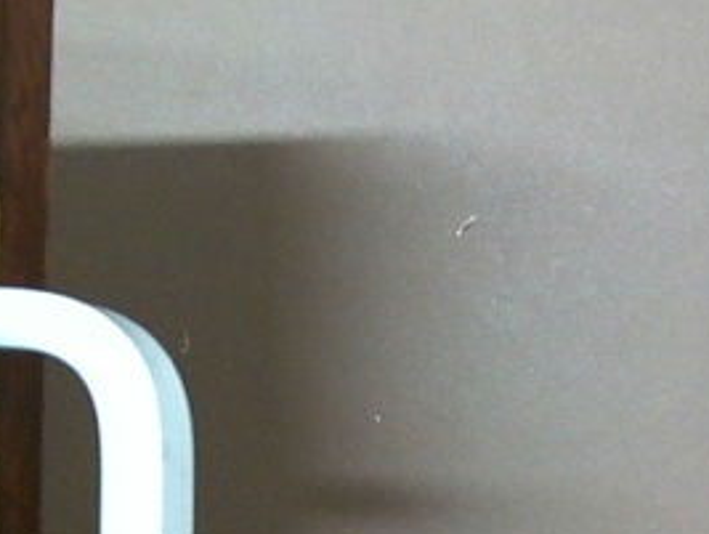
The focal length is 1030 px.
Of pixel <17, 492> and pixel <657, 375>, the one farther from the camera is pixel <657, 375>.
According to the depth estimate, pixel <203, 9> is 29.7 centimeters from the camera.
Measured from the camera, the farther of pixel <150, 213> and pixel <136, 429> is pixel <150, 213>.
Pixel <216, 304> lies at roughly 28.6 centimeters from the camera.
